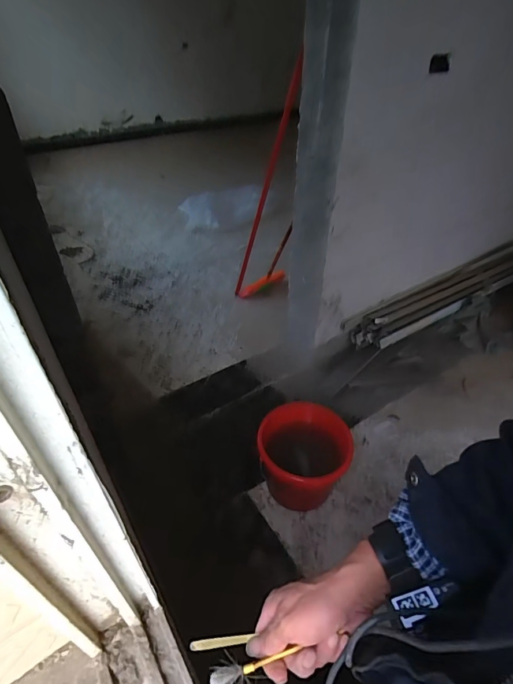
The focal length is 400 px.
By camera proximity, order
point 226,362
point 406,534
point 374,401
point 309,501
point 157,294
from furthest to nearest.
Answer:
point 157,294 → point 226,362 → point 374,401 → point 309,501 → point 406,534

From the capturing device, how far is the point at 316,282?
5.596 feet

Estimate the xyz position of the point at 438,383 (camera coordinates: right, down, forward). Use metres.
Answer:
(0.792, 0.182, 1.721)

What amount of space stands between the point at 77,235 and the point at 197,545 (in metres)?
2.148

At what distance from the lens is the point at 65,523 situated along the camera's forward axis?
27.1 cm

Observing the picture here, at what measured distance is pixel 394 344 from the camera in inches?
70.44

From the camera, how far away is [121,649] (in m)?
0.423

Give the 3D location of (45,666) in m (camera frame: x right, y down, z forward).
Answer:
(-0.230, 0.354, 0.431)

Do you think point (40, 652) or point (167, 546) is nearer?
point (40, 652)

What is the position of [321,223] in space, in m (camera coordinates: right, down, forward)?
(0.235, -0.427, 1.427)

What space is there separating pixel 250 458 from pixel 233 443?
8.8 centimetres

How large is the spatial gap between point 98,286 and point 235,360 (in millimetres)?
970

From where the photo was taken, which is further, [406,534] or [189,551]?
[189,551]

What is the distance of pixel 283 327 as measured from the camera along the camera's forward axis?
78.15 inches

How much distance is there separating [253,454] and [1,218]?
1.081 metres

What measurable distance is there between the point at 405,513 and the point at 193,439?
1.172 meters

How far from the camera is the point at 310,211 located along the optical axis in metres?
1.390

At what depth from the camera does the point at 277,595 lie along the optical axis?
403mm

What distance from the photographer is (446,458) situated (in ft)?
4.639

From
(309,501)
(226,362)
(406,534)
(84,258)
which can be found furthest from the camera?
(84,258)

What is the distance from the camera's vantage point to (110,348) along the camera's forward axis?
1.850 meters

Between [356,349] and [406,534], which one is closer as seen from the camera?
[406,534]

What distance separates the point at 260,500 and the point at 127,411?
0.553 metres
